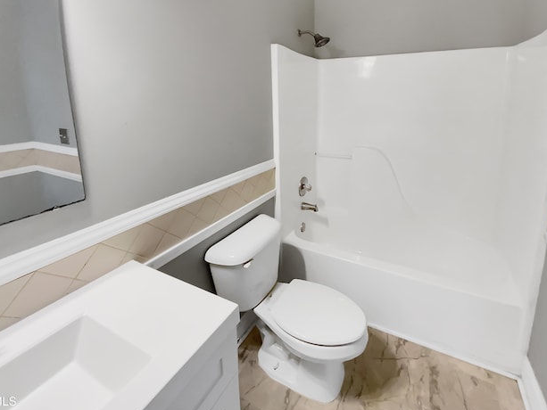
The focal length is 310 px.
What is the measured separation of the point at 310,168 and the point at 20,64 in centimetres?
179

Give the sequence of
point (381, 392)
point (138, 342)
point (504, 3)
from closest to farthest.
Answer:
1. point (138, 342)
2. point (381, 392)
3. point (504, 3)

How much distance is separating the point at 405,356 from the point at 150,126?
1680 mm

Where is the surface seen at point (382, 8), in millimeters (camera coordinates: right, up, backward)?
(705, 1275, -2056)

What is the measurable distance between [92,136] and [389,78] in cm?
182

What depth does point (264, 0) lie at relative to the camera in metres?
1.60

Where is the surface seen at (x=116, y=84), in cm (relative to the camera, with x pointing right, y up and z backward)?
(-48, 37, -96)

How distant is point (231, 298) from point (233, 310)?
0.67m

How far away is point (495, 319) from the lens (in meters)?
1.52

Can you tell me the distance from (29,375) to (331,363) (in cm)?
108

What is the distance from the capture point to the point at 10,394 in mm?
662

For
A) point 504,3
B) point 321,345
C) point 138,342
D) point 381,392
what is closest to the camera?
point 138,342

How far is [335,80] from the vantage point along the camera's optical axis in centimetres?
221

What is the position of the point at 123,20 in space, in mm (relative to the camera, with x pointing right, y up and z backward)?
(-453, 557, -949)

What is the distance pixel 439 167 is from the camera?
2041 mm

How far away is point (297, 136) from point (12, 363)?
5.72 feet

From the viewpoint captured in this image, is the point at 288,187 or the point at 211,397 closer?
the point at 211,397

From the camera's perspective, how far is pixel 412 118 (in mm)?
2048

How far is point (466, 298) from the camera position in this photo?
1556mm

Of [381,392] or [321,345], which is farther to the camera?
[381,392]

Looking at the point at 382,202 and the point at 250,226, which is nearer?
the point at 250,226

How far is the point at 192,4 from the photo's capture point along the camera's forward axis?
1.19m

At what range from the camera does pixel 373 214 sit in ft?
7.28
